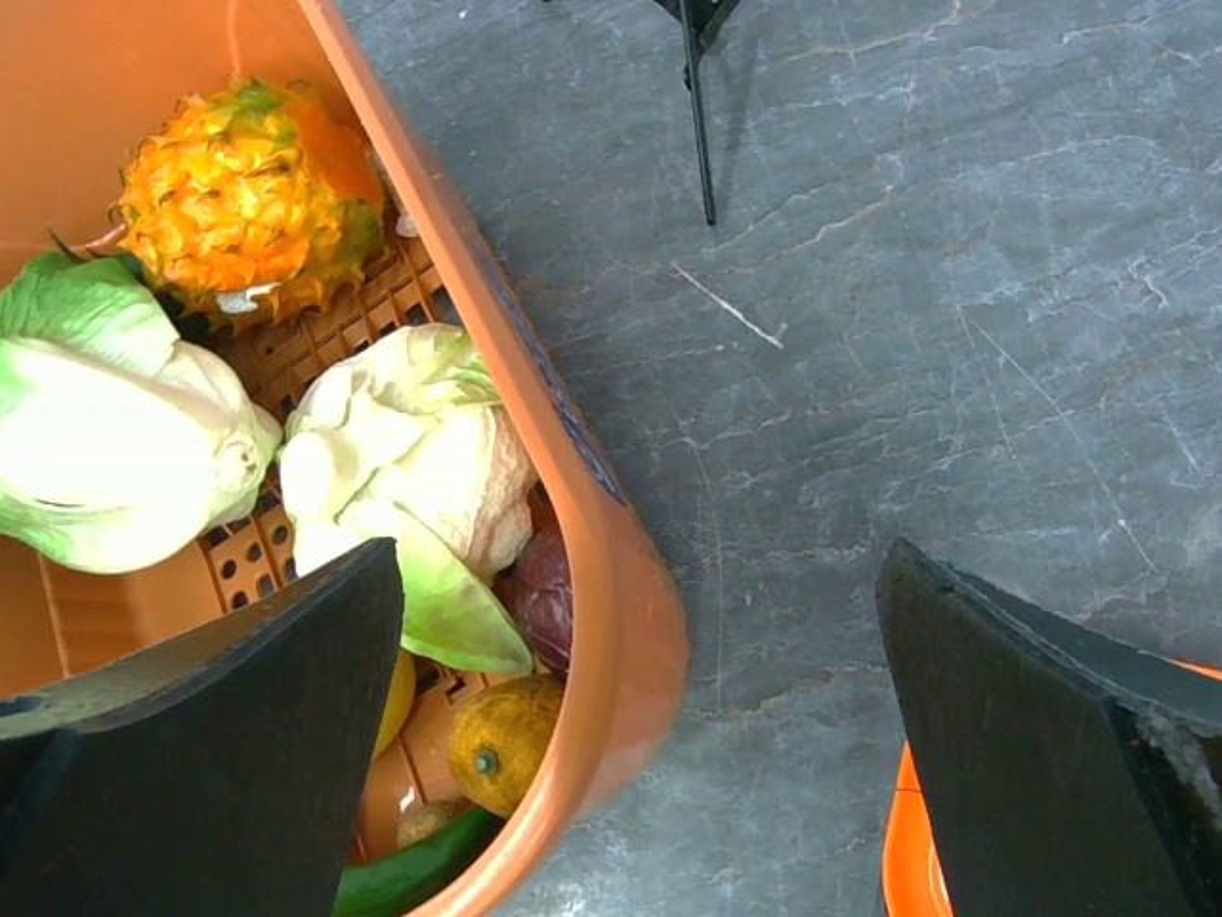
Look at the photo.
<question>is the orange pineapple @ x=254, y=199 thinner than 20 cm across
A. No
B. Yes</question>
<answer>B. Yes</answer>
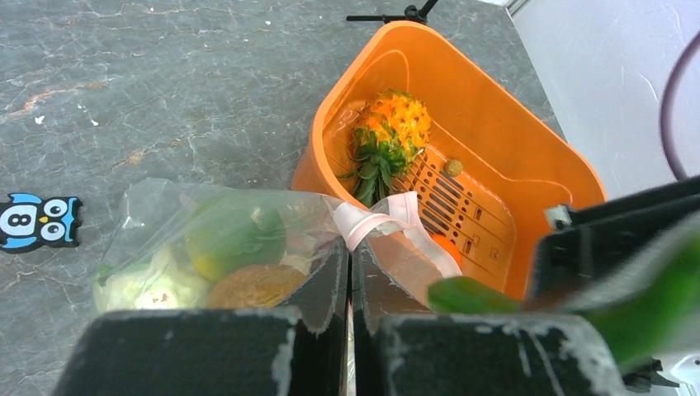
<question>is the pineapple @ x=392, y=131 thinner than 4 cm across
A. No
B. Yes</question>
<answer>A. No</answer>
